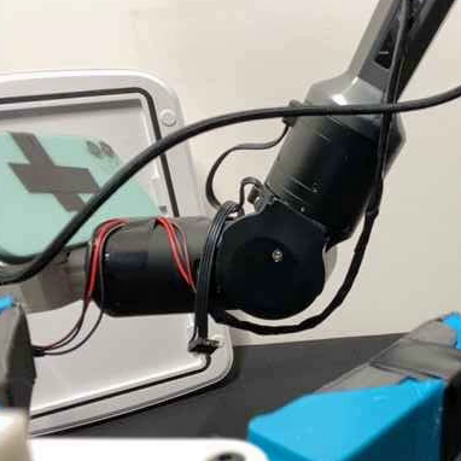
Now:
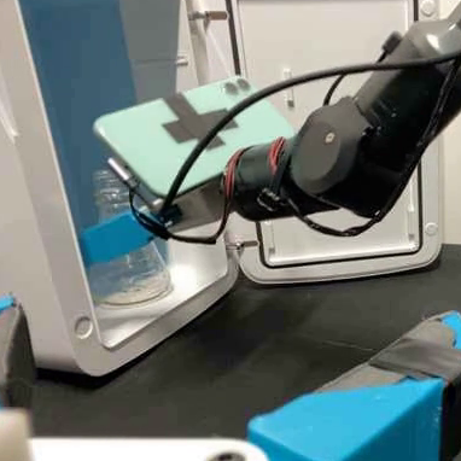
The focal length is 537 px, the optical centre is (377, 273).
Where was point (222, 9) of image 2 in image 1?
out of view
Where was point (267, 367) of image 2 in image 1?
out of view
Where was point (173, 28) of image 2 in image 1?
out of view
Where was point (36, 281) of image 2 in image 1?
out of view
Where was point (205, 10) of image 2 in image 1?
out of view
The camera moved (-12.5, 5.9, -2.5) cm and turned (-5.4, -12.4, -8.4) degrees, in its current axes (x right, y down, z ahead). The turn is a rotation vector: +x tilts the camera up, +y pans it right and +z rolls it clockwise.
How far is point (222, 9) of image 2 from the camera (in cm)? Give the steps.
Match in image 1: out of view, so can't triangulate
Depth ≈ 59.6 cm
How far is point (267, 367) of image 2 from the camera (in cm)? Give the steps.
Match in image 1: out of view, so can't triangulate
Depth ≈ 50.4 cm
